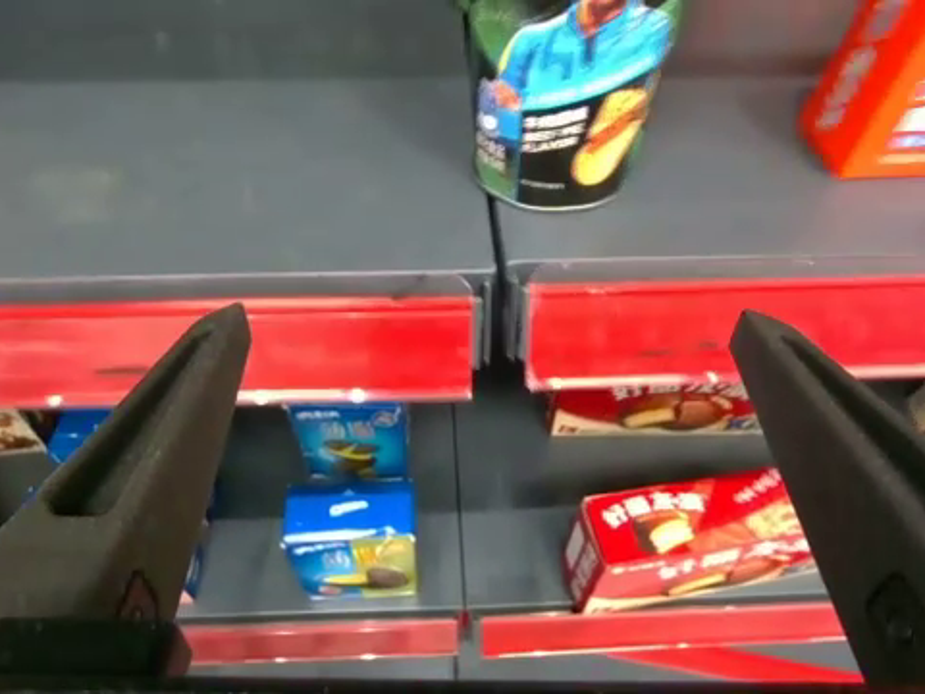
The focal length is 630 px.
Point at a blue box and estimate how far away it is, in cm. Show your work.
Location: (347, 523)
Edge pixels: (282, 544), (415, 537)
Span in pixels = √((415 − 282)² + (544 − 537)²) = 133 px
Real span ≈ 9.3 cm
Distance from the camera = focal length × real span / span in pixels = 630 × 9.3 / 133 = 44.1 cm
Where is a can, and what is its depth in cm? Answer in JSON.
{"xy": [571, 54], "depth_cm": 19.7}
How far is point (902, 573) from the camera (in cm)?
7.6
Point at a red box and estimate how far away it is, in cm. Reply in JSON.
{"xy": [673, 540], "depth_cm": 46.0}
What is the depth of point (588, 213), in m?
0.241
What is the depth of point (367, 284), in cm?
22.4
